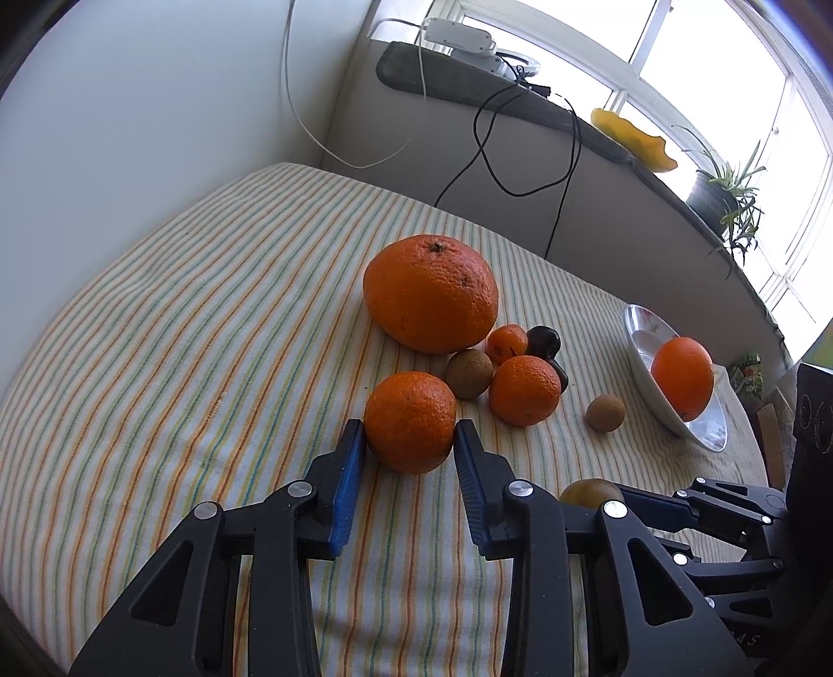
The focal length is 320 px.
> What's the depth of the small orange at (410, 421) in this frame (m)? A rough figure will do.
0.11 metres, roughly.
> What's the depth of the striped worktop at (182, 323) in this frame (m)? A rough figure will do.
0.13 metres, roughly.
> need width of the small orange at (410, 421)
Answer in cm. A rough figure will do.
About 3 centimetres.
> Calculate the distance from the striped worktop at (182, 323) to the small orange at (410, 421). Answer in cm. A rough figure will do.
That's roughly 12 centimetres.
